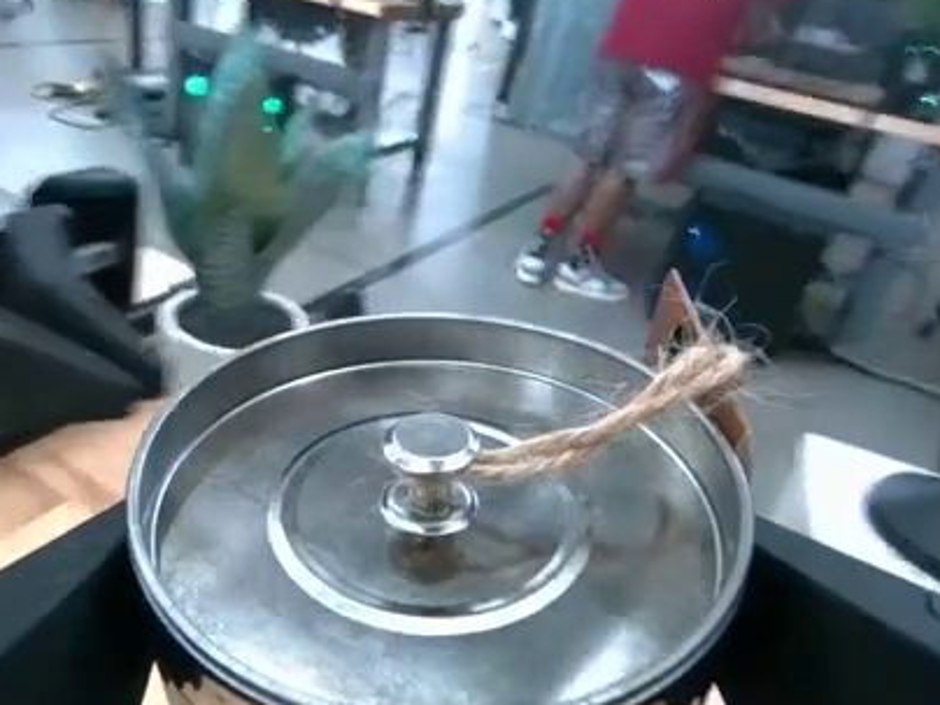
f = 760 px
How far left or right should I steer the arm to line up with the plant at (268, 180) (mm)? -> Probably 61 millimetres to the left.
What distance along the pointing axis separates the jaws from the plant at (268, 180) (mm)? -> That'd be 324 millimetres.
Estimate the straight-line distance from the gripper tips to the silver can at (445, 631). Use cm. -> Around 2.7 centimetres, I'd say.
